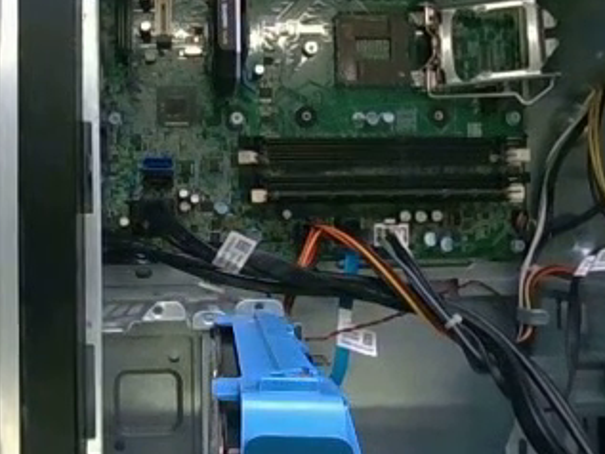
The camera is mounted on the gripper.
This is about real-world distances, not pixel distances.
Q1. How long would a straight line from the spot at pixel (x=88, y=23) to the spot at pixel (x=10, y=16) be?
A1. Approx. 7.5 inches.

Q2. depth of the spot at pixel (x=107, y=50)
A2. Approx. 15.9 inches.

Q3. What's the camera's distance to the spot at pixel (x=88, y=23)?
A3. Approx. 10.1 inches.

